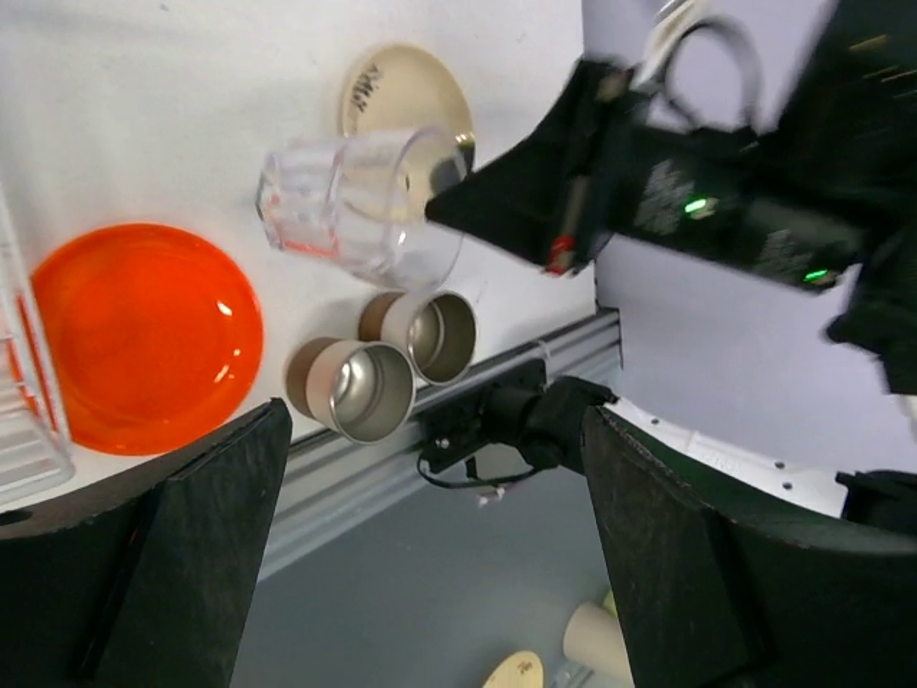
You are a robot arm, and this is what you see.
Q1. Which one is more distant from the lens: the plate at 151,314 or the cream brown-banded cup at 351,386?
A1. cream brown-banded cup

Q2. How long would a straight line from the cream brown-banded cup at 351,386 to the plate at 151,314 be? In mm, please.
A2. 164

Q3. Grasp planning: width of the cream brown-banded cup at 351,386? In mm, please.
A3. 101

